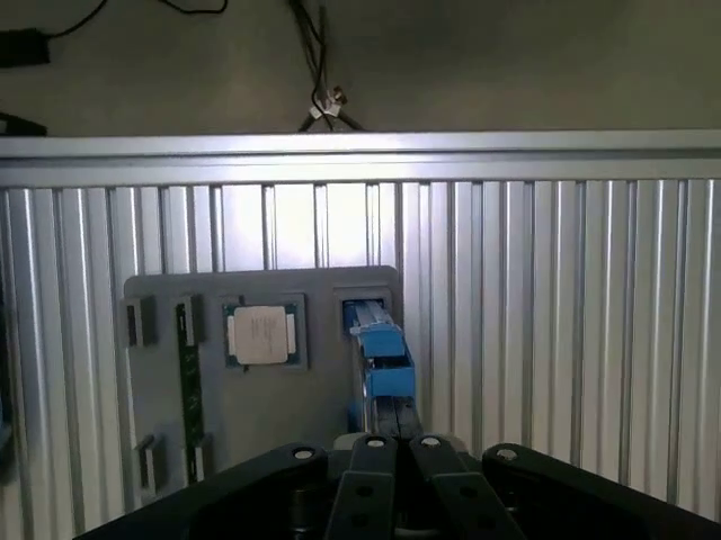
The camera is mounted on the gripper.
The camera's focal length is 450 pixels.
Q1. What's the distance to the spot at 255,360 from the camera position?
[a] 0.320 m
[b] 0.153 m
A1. a

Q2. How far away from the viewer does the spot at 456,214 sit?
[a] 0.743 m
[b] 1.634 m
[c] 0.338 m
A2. c

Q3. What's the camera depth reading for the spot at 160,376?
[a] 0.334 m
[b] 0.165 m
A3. a

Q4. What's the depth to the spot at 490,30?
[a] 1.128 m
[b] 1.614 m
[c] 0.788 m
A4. a

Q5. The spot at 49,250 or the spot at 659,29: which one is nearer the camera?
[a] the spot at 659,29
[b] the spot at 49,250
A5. b

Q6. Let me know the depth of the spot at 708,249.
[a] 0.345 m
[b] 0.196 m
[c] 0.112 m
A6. a

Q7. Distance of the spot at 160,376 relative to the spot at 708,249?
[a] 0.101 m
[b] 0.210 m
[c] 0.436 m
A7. c

